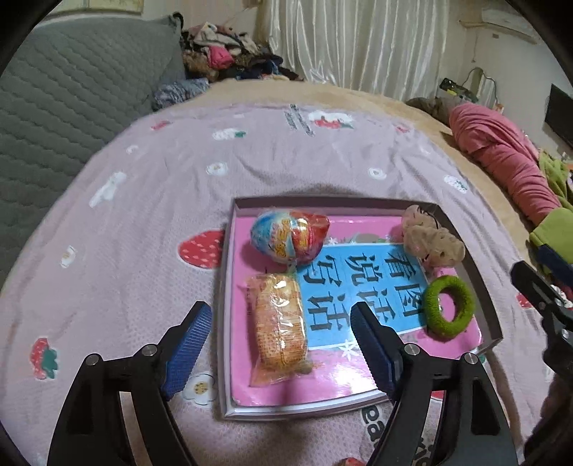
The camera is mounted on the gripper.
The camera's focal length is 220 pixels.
What is the 3D position of the beige scrunchie relative to the camera, given as x, y, z in millimetres with axes x forward, y right, z down?

(213, 171, -8)

Find the foil-wrapped egg in the camera frame (x forward, y right, z down) and report its coordinates in millimetres.

(202, 7, -6)

The camera defines the axes x forward, y right, z down. What's the position of the wrapped orange snack relative to it in millimetres?

(167, -1, 61)

